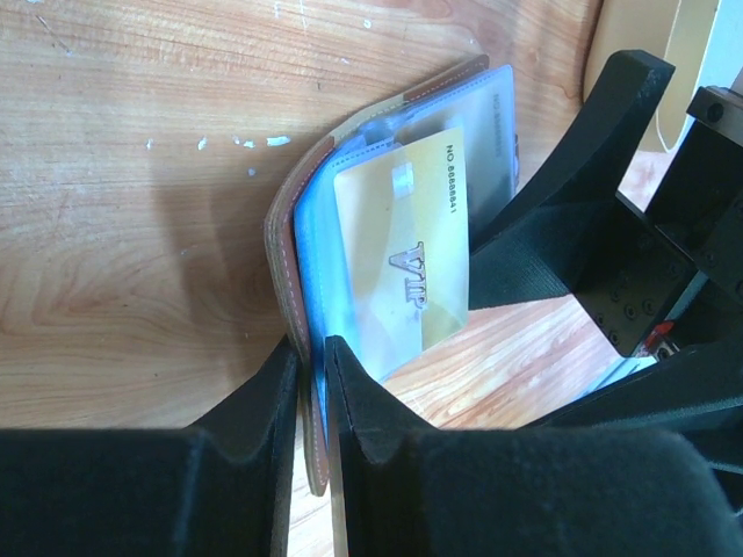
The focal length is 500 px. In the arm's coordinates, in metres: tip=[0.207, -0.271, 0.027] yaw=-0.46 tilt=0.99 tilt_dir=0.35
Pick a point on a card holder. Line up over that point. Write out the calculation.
Card holder: pixel (372, 128)
Spot straight below the gripper: (269, 329)
Error right in the image ~ 0.032 m
Error up in the image ~ 0.065 m
Image right, in the arm's axes = (cos(yaw), sin(yaw)) = (cos(-0.46), sin(-0.46)) = (0.896, -0.444)
Image up, in the arm's axes = (-sin(yaw), cos(yaw)) = (0.444, 0.896)
Move = error right * image right + error up * image up = 0.032 * (0.896, -0.444) + 0.065 * (0.444, 0.896) = (0.058, 0.044) m
Target = tip + move = (0.207, -0.271) + (0.058, 0.044) = (0.265, -0.227) m
Distance to move = sqrt(0.058**2 + 0.044**2) = 0.073 m
Already lined up (within 0.02 m)? 0.073 >= 0.02, so no
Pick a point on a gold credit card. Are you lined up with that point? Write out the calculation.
Gold credit card: pixel (399, 192)
Spot straight below the gripper: (269, 329)
Error right in the image ~ 0.034 m
Error up in the image ~ 0.045 m
Image right, in the arm's axes = (cos(yaw), sin(yaw)) = (cos(-0.46), sin(-0.46)) = (0.896, -0.444)
Image up, in the arm's axes = (-sin(yaw), cos(yaw)) = (0.444, 0.896)
Move = error right * image right + error up * image up = 0.034 * (0.896, -0.444) + 0.045 * (0.444, 0.896) = (0.050, 0.025) m
Target = tip + move = (0.207, -0.271) + (0.050, 0.025) = (0.257, -0.246) m
Distance to move = sqrt(0.050**2 + 0.025**2) = 0.056 m
Lined up (within 0.02 m)? 0.056 >= 0.02, so no
